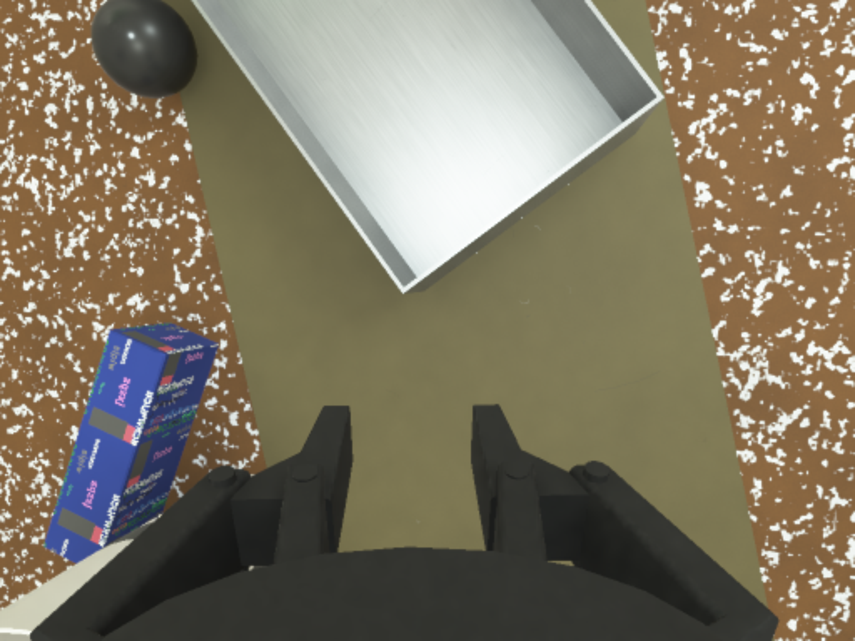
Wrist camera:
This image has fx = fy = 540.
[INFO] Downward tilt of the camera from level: 80°
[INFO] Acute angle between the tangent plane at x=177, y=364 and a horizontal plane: 90°
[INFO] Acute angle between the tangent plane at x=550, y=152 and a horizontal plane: 0°
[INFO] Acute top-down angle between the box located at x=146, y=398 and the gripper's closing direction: 69°
